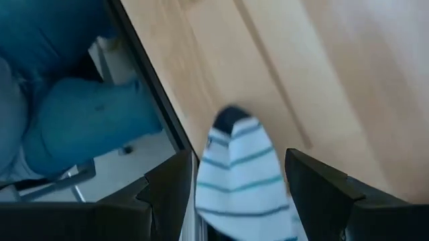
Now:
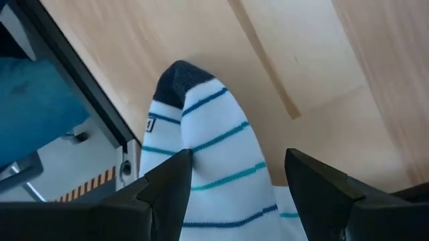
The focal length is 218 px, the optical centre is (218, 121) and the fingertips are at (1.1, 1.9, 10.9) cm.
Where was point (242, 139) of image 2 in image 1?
[268, 158]
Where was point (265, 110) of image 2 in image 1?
[287, 140]
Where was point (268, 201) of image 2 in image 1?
[283, 202]
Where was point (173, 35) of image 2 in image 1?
[228, 85]
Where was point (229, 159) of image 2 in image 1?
[259, 170]
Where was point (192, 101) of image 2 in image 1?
[237, 130]
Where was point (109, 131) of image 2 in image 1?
[176, 141]
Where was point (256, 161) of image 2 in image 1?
[275, 174]
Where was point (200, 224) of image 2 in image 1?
[235, 215]
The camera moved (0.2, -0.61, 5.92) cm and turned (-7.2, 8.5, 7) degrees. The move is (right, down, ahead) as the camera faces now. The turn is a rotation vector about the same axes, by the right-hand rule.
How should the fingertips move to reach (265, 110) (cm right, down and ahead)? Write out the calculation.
In image 1: (287, 140)
Lens distortion: small
Corrected for the turn = (287, 140) rotated by (7.2, -8.5, -7) degrees = (253, 106)
Parallax in x = 253 − 265 = -12 px
Pixels from centre = 253 − 218 = 35 px
Depth = (focal length × move right − pixels from centre × move ahead) ÷ parallax = (218 × 0.2 − 35 × 5.92) ÷ (-12) = (43.6 − 207.2) ÷ (-12) = -163.6 ÷ (-12) = 13.6 cm
Right of the camera = (x − centre x) × depth ÷ focal length = (265 − 218) × 13.6 ÷ 218 = 2.9 cm
Down from the camera = (y − centre y) × depth ÷ focal length = (110 − 121) × 13.6 ÷ 218 = -0.7 cm
From the fingertips = (right, down, depth) − fingertips = (2.9, -0.7, 13.6) − (1.1, 1.9, 10.9) = (1.8, -2.6, 2.7) cm
Would closing now pinch that exact spot? no
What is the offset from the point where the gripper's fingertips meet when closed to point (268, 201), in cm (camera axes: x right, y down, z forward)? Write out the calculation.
In image 1: (283, 202)
Lens distortion: small
Corrected for the turn = (283, 202) rotated by (7.2, -8.5, -7) degrees = (254, 164)
Parallax in y = 164 − 201 = -37 px
Pixels from centre = 164 − 121 = 43 px
Depth = (focal length × move down − pixels from centre × move ahead) ÷ parallax = (218 × (-0.61) − 43 × 5.92) ÷ (-37) = (-132.98 − 254.56) ÷ (-37) = -387.54 ÷ (-37) = 10.5 cm
Right of the camera = (x − centre x) × depth ÷ focal length = (268 − 218) × 10.5 ÷ 218 = 2.4 cm
Down from the camera = (y − centre y) × depth ÷ focal length = (201 − 121) × 10.5 ÷ 218 = 3.9 cm
From the fingertips = (right, down, depth) − fingertips = (2.4, 3.9, 10.5) − (1.1, 1.9, 10.9) = (1.3, 2.0, -0.4) cm
Would closing now pinch that exact spot? maybe
